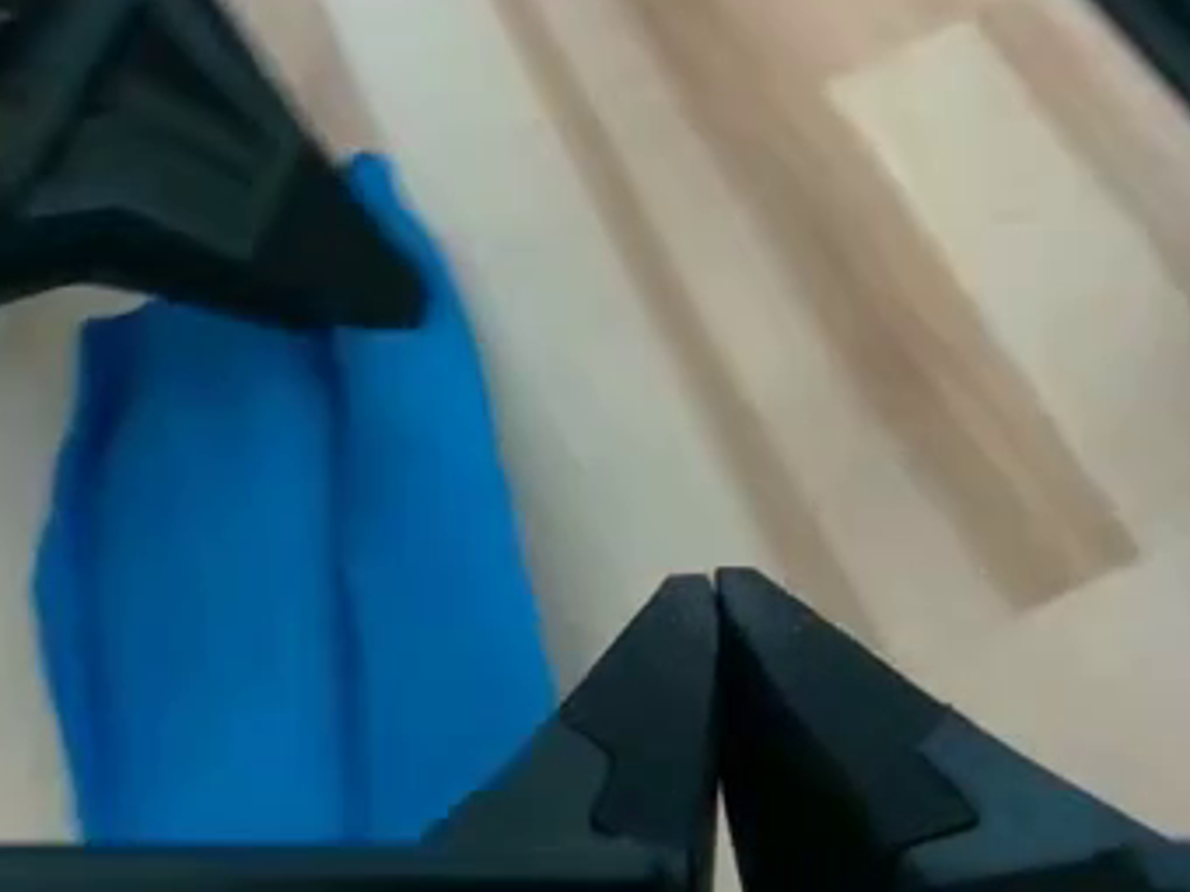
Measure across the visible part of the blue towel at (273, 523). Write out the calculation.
Real size ≈ 9.3 cm
Endpoints: (35, 578), (499, 472)
Size in pixels = sqrt((499 - 35)^2 + (578 - 472)^2) = 476 px
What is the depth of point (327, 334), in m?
0.23
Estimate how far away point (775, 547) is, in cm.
20.0
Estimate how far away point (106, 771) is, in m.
0.20
